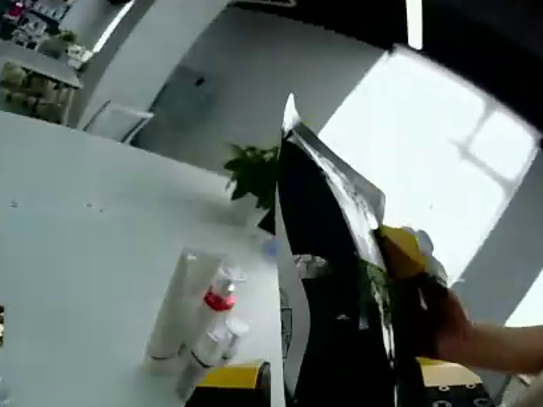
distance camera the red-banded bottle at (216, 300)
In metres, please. 0.31 meters.
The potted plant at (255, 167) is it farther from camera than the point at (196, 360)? Yep.
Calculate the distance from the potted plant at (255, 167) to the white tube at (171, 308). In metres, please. 0.81 meters.
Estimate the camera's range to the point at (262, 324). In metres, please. 0.54 meters.
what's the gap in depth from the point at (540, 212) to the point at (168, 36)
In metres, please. 0.65 meters.
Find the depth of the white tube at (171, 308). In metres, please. 0.27 meters.
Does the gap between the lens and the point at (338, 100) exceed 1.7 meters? Yep.
